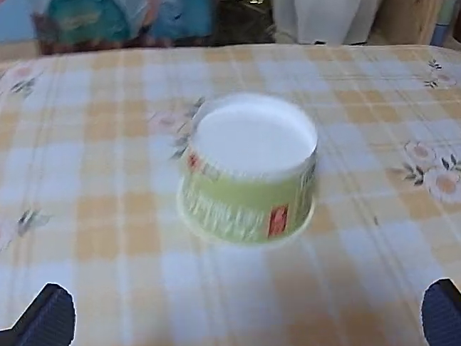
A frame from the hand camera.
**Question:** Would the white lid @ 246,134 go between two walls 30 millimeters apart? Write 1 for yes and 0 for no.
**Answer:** 0

